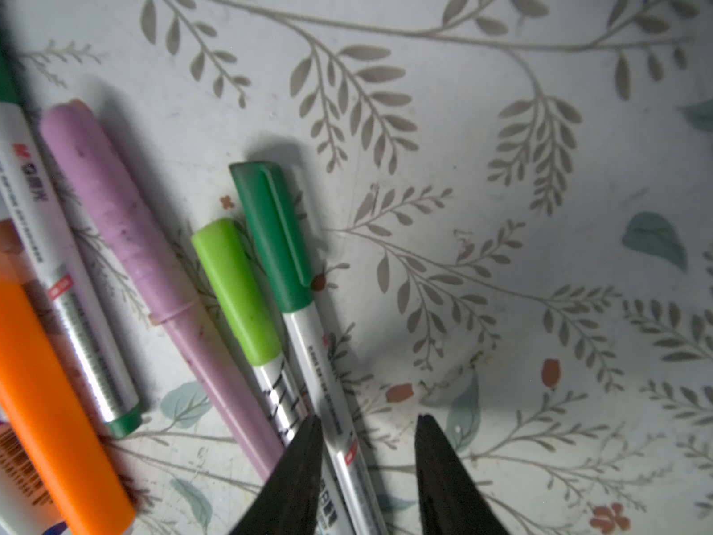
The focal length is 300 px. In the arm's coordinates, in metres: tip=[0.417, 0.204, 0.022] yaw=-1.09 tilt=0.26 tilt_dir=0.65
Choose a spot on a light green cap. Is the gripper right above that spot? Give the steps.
Light green cap: pixel (236, 286)
Spot straight below the gripper: (369, 407)
Error right in the image ~ -0.039 m
Error up in the image ~ 0.044 m
Image right, in the arm's axes = (cos(yaw), sin(yaw)) = (cos(-1.09), sin(-1.09)) = (0.462, -0.887)
Image up, in the arm's axes = (-sin(yaw), cos(yaw)) = (0.887, 0.462)
Move = error right * image right + error up * image up = -0.039 * (0.462, -0.887) + 0.044 * (0.887, 0.462) = (0.021, 0.055) m
Goal = tip + move = (0.417, 0.204) + (0.021, 0.055) = (0.438, 0.259) m
Distance to move = sqrt(0.021**2 + 0.055**2) = 0.059 m
Lined up (within 0.02 m)? 0.059 >= 0.02, so no
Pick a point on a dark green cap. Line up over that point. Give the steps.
Dark green cap: pixel (273, 232)
Spot straight below the gripper: (369, 407)
Error right in the image ~ -0.026 m
Error up in the image ~ 0.059 m
Image right, in the arm's axes = (cos(yaw), sin(yaw)) = (cos(-1.09), sin(-1.09)) = (0.462, -0.887)
Image up, in the arm's axes = (-sin(yaw), cos(yaw)) = (0.887, 0.462)
Move = error right * image right + error up * image up = -0.026 * (0.462, -0.887) + 0.059 * (0.887, 0.462) = (0.040, 0.050) m
Goal = tip + move = (0.417, 0.204) + (0.040, 0.050) = (0.457, 0.254) m
Distance to move = sqrt(0.040**2 + 0.050**2) = 0.064 m
Lined up before moving (within 0.02 m)? 0.064 >= 0.02, so no
